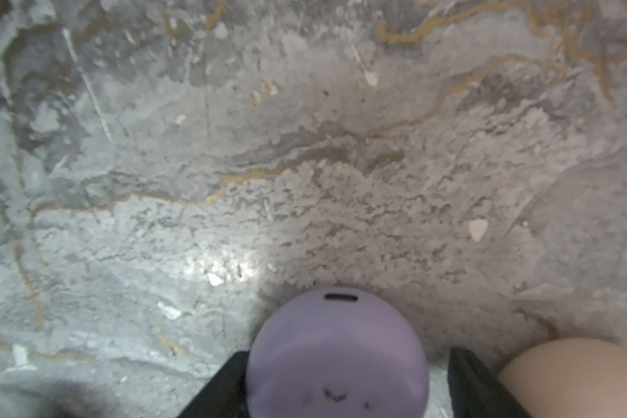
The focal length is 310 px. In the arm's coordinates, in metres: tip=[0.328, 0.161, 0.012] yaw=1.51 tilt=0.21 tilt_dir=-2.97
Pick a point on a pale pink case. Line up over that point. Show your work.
Pale pink case: at (596, 401)
Going straight down, the gripper lands at: (357, 367)
Offset right in the picture ≈ 0.060 m
Offset up in the picture ≈ 0.009 m, after correcting for the viewing angle (in raw pixels, the point is below the landing spot)
Picture right, in the arm's axes = (cos(yaw), sin(yaw)) = (cos(1.51), sin(1.51)) = (0.061, 0.998)
Picture up, in the arm's axes = (-sin(yaw), cos(yaw)) = (-0.998, 0.061)
Move = offset right · picture right + offset up · picture up = 0.060 · (0.061, 0.998) + 0.009 · (-0.998, 0.061) = (-0.005, 0.060) m
Target = tip + move = (0.328, 0.161) + (-0.005, 0.060) = (0.323, 0.221) m
Length of the move = √((-0.005)² + 0.060²) = 0.060 m
Lined up already (within 0.02 m)? 0.060 ≥ 0.02, so no
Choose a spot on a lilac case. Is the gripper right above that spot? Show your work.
Lilac case: at (338, 378)
Going straight down, the gripper lands at: (357, 367)
Offset right in the picture ≈ -0.003 m
Offset up in the picture ≈ 0.014 m, after correcting for the viewing angle (in raw pixels, the point is below the landing spot)
Picture right, in the arm's axes = (cos(yaw), sin(yaw)) = (cos(1.51), sin(1.51)) = (0.061, 0.998)
Picture up, in the arm's axes = (-sin(yaw), cos(yaw)) = (-0.998, 0.061)
Move = offset right · picture right + offset up · picture up = -0.003 · (0.061, 0.998) + 0.014 · (-0.998, 0.061) = (-0.014, -0.002) m
Target = tip + move = (0.328, 0.161) + (-0.014, -0.002) = (0.314, 0.159) m
Length of the move = √((-0.014)² + (-0.002)²) = 0.014 m
Lined up (within 0.02 m)? 0.014 < 0.02, so yes
